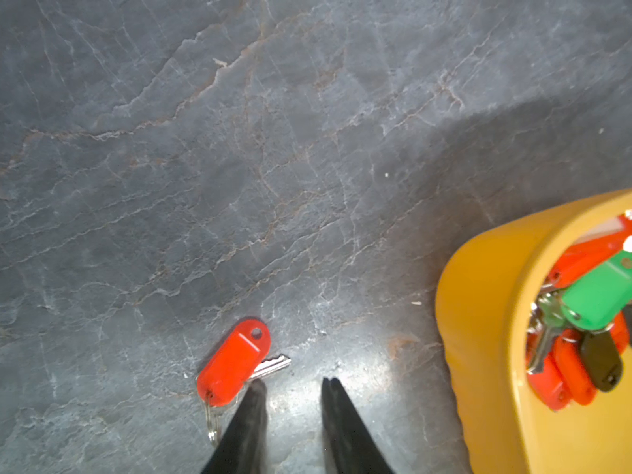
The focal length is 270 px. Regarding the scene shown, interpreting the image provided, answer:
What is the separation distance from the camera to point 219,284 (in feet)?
0.466

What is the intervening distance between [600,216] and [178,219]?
175 mm

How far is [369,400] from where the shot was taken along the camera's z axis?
0.157 metres

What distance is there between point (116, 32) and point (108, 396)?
0.180m

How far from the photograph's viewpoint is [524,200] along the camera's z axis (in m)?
0.171

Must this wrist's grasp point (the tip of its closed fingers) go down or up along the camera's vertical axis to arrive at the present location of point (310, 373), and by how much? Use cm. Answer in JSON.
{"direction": "down", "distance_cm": 2.2}

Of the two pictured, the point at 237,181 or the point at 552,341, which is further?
the point at 552,341

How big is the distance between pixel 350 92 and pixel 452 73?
62 mm

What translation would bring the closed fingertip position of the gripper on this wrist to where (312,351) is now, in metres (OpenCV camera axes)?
(0.006, 0.010, 0.057)

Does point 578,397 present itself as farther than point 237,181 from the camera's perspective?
Yes

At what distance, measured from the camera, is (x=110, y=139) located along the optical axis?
13.1 cm

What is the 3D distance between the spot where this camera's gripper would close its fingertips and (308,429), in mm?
78

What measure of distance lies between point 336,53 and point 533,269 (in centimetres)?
13.4

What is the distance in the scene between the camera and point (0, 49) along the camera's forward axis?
0.121 m

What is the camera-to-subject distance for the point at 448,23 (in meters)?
0.160

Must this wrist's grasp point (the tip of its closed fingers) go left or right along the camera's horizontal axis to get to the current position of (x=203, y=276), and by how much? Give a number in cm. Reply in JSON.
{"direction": "left", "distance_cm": 5.4}

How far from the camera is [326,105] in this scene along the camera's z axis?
14.9 cm

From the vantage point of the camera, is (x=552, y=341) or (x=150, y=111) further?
(x=552, y=341)

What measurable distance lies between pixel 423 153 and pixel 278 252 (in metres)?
0.099

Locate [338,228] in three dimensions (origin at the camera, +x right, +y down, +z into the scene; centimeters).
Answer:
(1.2, -0.5, 15.2)

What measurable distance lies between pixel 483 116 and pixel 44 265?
25.5 centimetres

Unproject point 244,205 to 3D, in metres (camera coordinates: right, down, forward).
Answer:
(-0.040, -0.016, 0.143)

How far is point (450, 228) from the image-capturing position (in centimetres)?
16.3

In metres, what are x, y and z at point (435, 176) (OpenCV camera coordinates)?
(0.068, -0.033, 0.161)

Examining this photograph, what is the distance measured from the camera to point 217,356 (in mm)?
139
